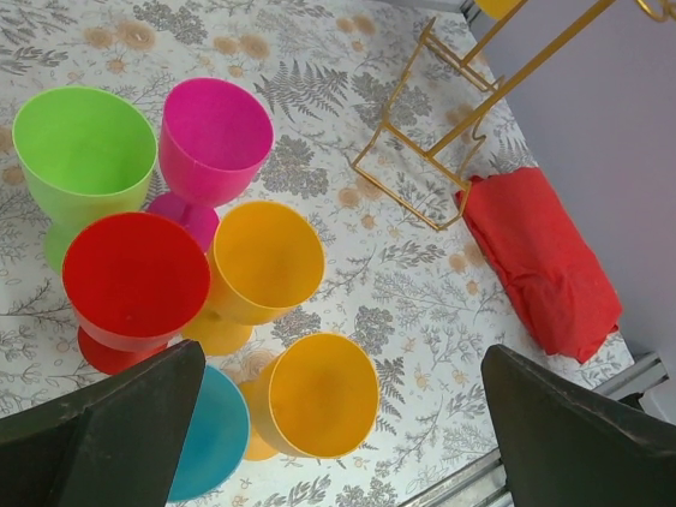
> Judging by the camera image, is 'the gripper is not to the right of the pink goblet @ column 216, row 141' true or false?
false
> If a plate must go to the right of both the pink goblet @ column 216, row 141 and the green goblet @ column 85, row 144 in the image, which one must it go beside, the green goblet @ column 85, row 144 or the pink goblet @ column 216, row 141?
the pink goblet
